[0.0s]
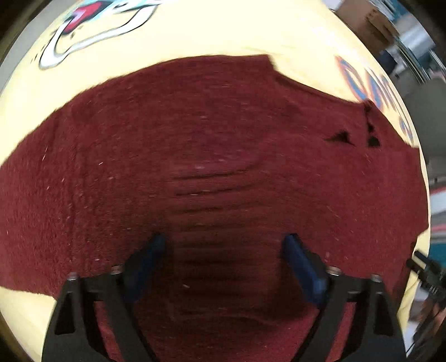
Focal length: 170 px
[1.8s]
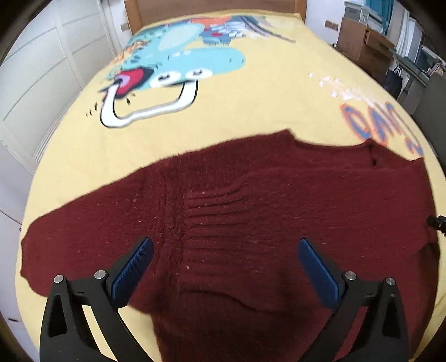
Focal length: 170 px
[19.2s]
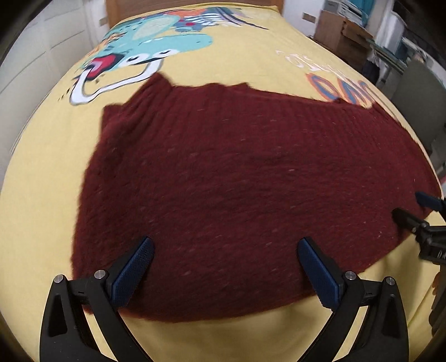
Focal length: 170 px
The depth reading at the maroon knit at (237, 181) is 0.132 m.
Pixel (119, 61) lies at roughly 0.320 m from the camera.
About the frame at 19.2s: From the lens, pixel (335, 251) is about 0.114 m away.
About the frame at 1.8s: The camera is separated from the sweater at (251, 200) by 0.173 m.
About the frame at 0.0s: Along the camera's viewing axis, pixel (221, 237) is 0.099 m out.
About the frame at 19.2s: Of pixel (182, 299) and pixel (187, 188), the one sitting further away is pixel (187, 188).
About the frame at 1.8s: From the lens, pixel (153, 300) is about 0.132 m away.
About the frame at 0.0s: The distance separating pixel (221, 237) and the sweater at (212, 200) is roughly 0.026 m.
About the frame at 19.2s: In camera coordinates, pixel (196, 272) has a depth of 0.102 m.
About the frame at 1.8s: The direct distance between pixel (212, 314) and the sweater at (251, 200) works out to 0.118 m.
